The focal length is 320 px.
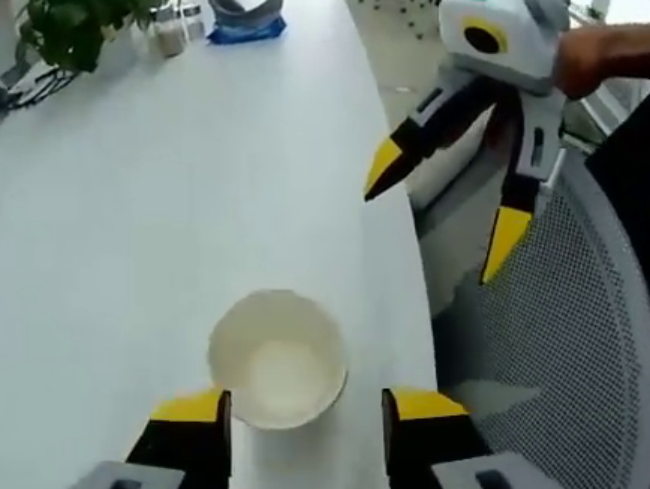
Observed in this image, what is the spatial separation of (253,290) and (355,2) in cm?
415.7

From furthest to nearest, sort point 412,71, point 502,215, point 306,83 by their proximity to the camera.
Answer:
1. point 412,71
2. point 306,83
3. point 502,215

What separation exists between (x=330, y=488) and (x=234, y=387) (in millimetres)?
139

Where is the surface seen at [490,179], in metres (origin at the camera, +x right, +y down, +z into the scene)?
(0.170, -0.066, 0.289)

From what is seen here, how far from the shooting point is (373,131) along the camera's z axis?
0.427 metres

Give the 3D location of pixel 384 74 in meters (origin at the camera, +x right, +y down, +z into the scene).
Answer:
(0.455, -1.251, 2.080)

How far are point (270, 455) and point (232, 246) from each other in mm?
206

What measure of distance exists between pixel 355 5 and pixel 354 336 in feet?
13.299

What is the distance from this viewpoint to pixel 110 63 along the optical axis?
0.506 m

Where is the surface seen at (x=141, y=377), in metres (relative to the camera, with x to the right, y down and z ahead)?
(-0.168, 0.124, 0.240)

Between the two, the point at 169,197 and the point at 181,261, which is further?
the point at 169,197

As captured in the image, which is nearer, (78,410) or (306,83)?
(78,410)

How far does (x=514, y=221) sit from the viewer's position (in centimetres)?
17.2

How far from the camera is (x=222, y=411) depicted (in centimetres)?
9.0

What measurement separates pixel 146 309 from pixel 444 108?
0.324m

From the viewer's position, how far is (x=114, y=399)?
0.224 metres

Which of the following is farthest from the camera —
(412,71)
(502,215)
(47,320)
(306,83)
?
(412,71)

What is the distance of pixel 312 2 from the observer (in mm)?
774

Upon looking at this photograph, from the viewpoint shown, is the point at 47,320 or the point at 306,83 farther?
the point at 306,83

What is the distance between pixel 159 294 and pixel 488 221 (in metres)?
0.345

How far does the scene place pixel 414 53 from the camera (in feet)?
7.661

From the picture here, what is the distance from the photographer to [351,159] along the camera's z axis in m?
0.392

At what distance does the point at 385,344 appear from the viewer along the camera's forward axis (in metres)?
0.275
